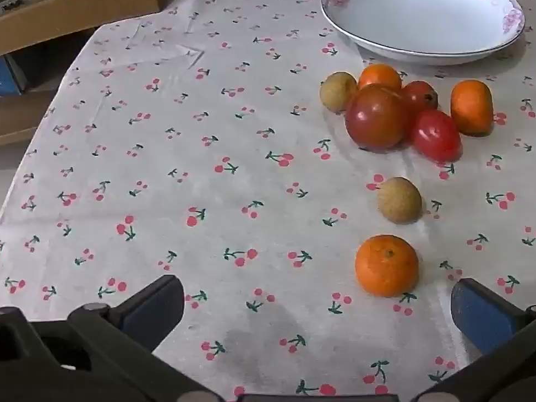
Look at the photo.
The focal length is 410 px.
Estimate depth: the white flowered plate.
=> ~36.7 centimetres
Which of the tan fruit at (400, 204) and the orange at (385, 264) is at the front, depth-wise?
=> the orange
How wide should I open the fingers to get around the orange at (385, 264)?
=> ~3.1 centimetres
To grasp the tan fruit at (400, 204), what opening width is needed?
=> ~2.6 centimetres
